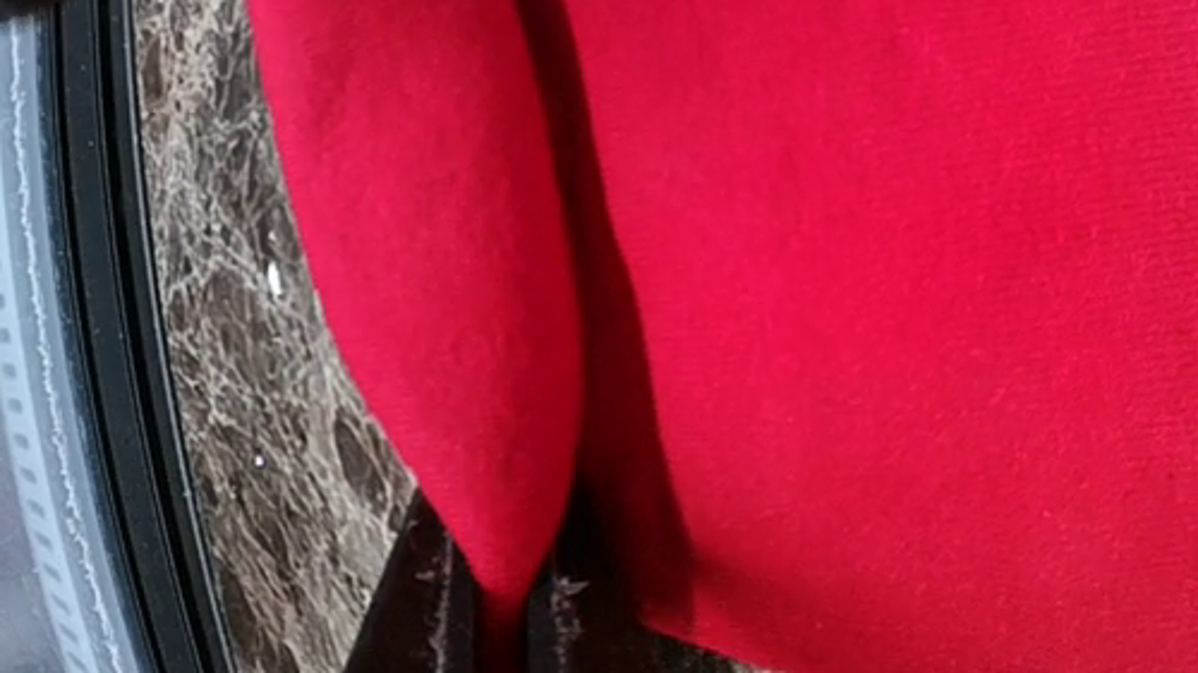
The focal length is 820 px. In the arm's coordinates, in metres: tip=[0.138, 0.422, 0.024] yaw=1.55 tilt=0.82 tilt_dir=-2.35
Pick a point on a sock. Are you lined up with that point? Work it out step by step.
Sock: at (902, 180)
Spot straight below the gripper: (527, 509)
Error right in the image ≈ 0.036 m
Error up in the image ≈ 0.036 m
Image right, in the arm's axes = (cos(yaw), sin(yaw)) = (cos(1.55), sin(1.55)) = (0.021, 1.000)
Image up, in the arm's axes = (-sin(yaw), cos(yaw)) = (-1.000, 0.021)
Move = error right × image right + error up × image up = 0.036 × (0.021, 1.000) + 0.036 × (-1.000, 0.021) = (-0.035, 0.037) m
Target = tip + move = (0.138, 0.422) + (-0.035, 0.037) = (0.103, 0.459) m
Distance to move = √((-0.035)² + 0.037²) = 0.051 m
Lined up (within 0.02 m)? 0.051 ≥ 0.02, so no
